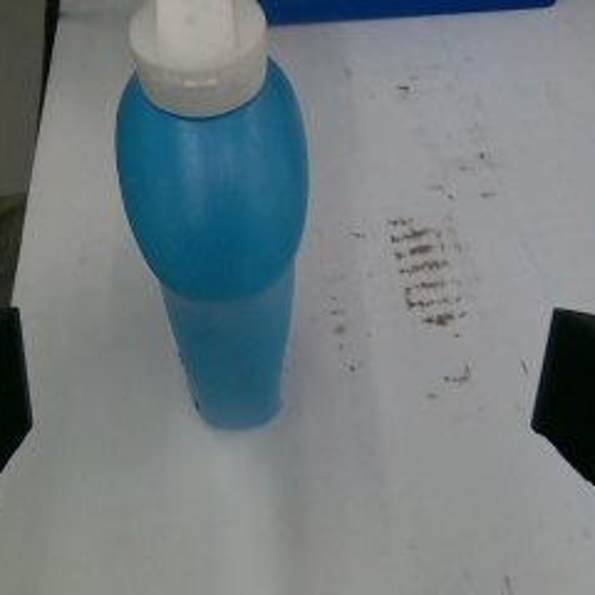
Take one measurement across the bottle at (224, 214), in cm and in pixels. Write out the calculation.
Real size ~ 4.8 cm
Edge pixels: (127, 214), (306, 214)
Size in pixels = 306 - 127 = 179 px
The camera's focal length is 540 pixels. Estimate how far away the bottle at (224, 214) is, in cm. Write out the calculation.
Depth = focal length * real size / size in pixels = 540 * 4.8 / 179 = 14.5 cm
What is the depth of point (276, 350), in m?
0.202
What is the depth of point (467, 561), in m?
0.235
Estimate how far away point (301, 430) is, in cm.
26.6
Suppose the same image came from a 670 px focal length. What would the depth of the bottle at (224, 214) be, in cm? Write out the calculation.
Depth = focal length * real size / size in pixels = 670 * 4.8 / 179 = 18.0 cm
